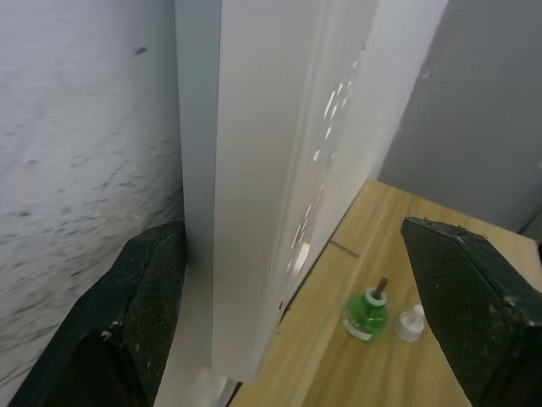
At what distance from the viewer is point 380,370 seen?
0.318 meters

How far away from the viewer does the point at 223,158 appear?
2.97 inches

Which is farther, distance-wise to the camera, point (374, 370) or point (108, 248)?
point (374, 370)

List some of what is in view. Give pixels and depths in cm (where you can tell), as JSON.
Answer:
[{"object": "green liquid bottle", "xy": [366, 313], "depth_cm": 33.2}, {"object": "small clear cap", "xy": [411, 322]}]

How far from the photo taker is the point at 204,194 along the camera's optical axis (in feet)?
0.272

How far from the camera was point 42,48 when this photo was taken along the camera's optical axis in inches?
2.11

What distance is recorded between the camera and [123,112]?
0.228 feet

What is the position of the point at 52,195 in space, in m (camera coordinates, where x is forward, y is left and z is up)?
(0.064, 0.043, 0.001)

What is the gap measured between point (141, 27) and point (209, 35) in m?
0.014

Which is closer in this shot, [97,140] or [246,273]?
[97,140]

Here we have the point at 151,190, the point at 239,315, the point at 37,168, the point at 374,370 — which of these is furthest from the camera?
the point at 374,370

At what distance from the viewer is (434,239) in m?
0.083

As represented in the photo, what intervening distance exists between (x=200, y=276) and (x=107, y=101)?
0.055 metres

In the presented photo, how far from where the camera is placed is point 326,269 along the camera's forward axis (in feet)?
1.361

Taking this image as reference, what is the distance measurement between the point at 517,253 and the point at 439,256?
20.51 inches

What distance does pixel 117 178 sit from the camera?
75 millimetres

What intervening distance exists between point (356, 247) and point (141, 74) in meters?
0.422

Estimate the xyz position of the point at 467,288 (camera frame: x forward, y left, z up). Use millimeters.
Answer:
(68, -40, -18)
